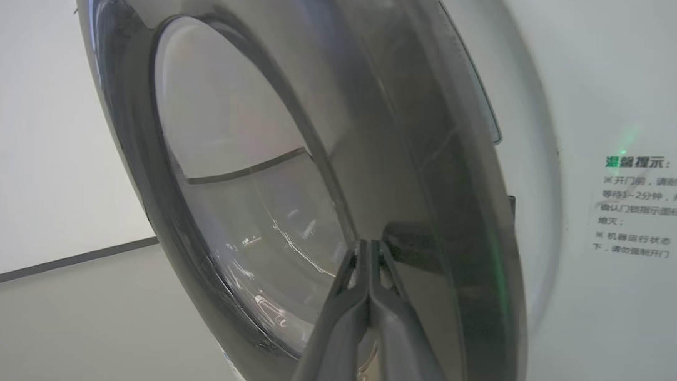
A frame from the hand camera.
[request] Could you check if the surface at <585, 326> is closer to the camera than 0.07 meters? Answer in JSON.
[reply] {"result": false}
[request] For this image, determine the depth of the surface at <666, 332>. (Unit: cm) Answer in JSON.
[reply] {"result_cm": 10.4}
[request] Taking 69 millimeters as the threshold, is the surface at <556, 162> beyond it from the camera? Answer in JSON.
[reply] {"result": true}
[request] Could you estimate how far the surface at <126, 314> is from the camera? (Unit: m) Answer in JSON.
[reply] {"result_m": 0.923}
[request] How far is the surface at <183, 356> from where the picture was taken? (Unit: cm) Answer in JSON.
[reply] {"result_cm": 73.1}
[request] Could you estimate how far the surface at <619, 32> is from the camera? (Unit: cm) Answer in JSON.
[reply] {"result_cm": 8.7}
